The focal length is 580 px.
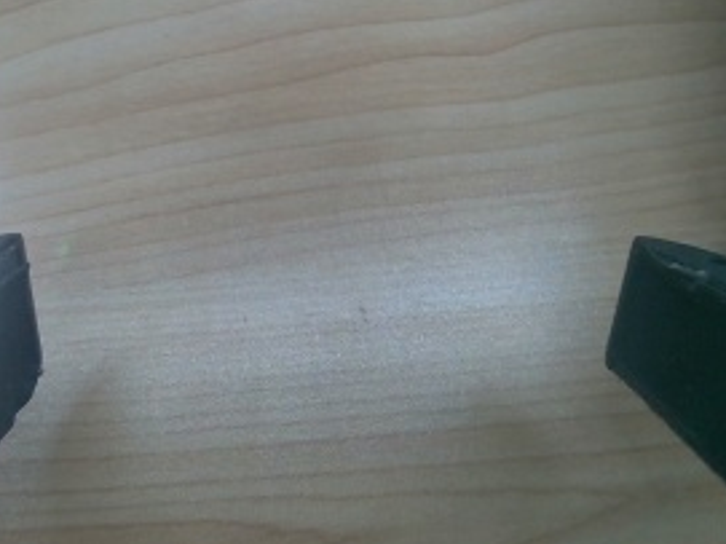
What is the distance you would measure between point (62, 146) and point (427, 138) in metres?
0.085

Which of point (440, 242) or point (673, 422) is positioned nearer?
point (673, 422)

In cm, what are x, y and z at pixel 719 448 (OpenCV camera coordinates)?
(4.5, 2.2, 8.0)

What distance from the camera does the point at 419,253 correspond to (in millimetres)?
128

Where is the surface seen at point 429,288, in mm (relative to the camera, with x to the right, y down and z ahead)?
(14, 3, 125)

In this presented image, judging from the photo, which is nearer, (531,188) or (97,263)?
(97,263)

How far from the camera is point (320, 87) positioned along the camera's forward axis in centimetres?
14.3

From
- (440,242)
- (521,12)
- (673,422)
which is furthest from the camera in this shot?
(521,12)

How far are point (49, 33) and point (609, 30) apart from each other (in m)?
0.150

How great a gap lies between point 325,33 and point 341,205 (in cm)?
5.2

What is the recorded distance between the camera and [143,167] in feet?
0.412

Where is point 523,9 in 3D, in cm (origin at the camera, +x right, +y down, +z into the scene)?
(4.4, -7.3, 16.7)

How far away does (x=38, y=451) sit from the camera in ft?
0.323

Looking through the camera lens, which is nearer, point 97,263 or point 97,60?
point 97,263

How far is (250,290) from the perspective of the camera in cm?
11.8

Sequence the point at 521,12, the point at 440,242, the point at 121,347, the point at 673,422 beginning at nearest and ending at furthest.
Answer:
the point at 673,422, the point at 121,347, the point at 440,242, the point at 521,12

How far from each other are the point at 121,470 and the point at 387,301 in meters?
0.061

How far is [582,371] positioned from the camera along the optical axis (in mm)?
123

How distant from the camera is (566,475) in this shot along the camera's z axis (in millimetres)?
114

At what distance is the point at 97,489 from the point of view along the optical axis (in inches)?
3.85

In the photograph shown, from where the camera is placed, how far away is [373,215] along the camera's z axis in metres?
0.131

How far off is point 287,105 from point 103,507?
3.77 inches

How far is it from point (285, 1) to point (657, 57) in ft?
0.333
